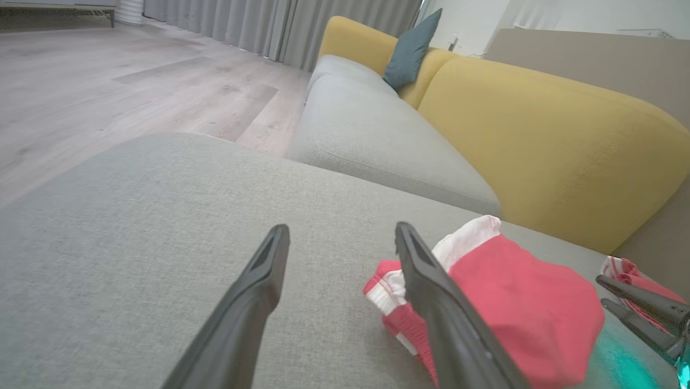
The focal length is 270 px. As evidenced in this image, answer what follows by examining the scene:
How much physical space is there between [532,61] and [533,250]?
4.182ft

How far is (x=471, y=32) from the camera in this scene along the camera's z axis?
75.19 inches

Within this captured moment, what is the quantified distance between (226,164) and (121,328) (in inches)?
9.12

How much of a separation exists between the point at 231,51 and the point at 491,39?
8.323ft

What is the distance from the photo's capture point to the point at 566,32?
1.146 m

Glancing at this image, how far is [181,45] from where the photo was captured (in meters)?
2.418

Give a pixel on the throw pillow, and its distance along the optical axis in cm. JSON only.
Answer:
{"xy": [409, 48], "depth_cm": 178.3}

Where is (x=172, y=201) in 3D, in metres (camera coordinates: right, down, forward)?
(-0.169, 0.007, 0.262)

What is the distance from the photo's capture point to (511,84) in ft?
3.029

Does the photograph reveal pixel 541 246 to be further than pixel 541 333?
Yes

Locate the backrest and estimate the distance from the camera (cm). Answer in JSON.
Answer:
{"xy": [541, 140], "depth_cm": 72.1}

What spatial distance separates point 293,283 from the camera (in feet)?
0.724

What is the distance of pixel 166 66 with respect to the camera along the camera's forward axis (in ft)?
5.980

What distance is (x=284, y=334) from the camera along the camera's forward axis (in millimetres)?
184

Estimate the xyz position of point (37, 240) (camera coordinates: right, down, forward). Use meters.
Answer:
(-0.232, 0.034, 0.188)

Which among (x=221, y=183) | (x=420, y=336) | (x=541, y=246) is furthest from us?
(x=541, y=246)

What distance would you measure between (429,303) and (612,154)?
76.0 centimetres

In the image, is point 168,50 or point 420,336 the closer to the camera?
point 420,336

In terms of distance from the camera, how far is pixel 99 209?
9.03 inches
